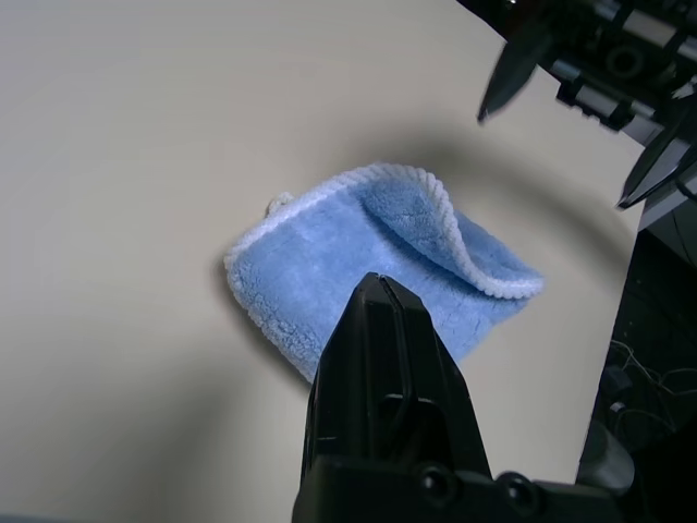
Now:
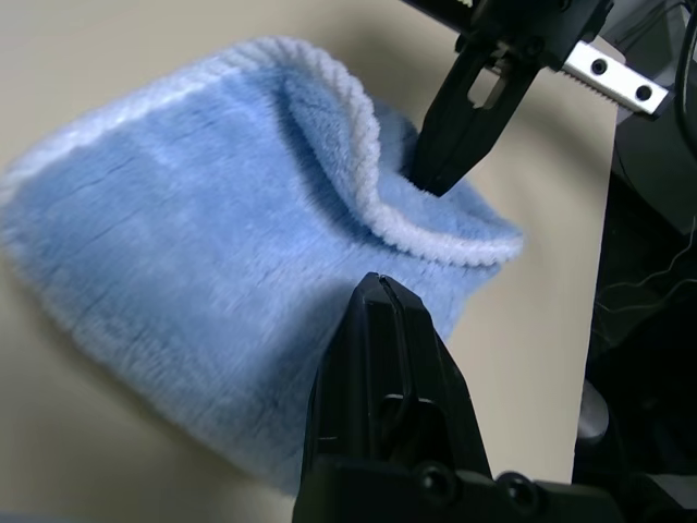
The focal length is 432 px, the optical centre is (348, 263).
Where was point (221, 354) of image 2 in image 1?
hidden
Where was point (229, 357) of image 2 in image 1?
hidden
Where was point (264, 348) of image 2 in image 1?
hidden
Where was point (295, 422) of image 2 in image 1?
hidden
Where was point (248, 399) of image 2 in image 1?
hidden
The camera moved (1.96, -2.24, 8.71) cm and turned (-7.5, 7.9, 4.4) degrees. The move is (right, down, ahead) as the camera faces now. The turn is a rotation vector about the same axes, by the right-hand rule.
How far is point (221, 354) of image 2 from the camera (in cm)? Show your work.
In image 1: hidden, so can't triangulate
Depth ≈ 12.0 cm
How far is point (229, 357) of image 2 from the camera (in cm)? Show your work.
In image 1: hidden, so can't triangulate
Depth ≈ 12.0 cm
